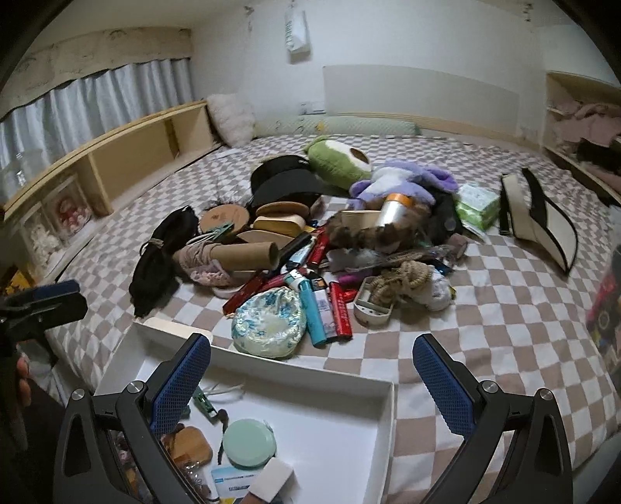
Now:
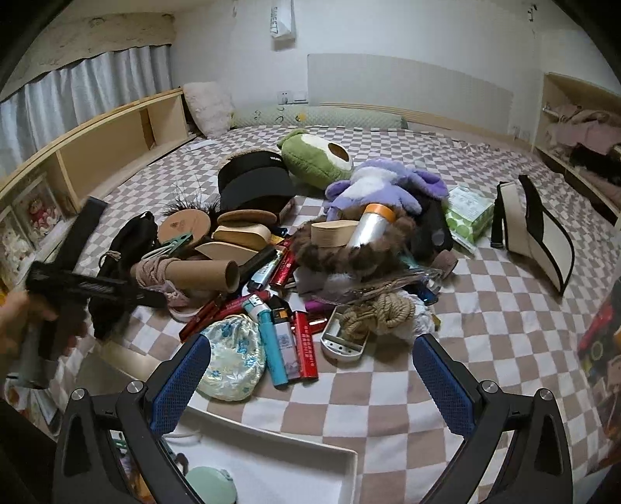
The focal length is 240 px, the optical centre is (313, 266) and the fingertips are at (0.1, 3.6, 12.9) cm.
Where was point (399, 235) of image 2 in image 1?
[417, 216]
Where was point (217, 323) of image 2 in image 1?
[261, 294]
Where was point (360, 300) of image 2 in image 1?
[386, 267]
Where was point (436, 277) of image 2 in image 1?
[449, 254]
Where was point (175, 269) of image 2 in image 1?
[219, 252]
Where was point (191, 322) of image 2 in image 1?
[234, 296]
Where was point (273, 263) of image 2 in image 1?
[309, 246]
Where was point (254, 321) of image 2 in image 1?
[295, 291]
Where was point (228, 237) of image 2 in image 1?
[267, 226]
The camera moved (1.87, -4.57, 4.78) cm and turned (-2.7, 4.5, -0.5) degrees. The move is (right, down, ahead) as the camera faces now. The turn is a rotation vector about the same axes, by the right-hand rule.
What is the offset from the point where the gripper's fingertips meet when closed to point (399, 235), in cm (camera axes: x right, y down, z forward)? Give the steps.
Same point in image 1: (417, 216)
Lens distortion: too large to triangulate
Depth by eye ~ 25.9 cm
Right of the camera ~ 9.8 cm
Down from the camera ~ -3.6 cm
From the fingertips = (right, down, depth) - fingertips = (9.8, -3.6, 25.9) - (0.1, 3.6, 12.9) = (9.7, -7.2, 13.0) cm
If I closed now, would that point be between the fingertips? no
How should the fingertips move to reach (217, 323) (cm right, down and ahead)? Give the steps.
Same point in image 1: (261, 294)
Lens distortion: too large to triangulate
Depth by eye ~ 25.8 cm
Right of the camera ~ -11.1 cm
Down from the camera ~ 6.7 cm
From the fingertips = (right, down, depth) - fingertips = (-11.1, 6.7, 25.8) - (0.1, 3.6, 12.9) = (-11.2, 3.1, 12.9) cm
If I closed now, would that point be between the fingertips? no
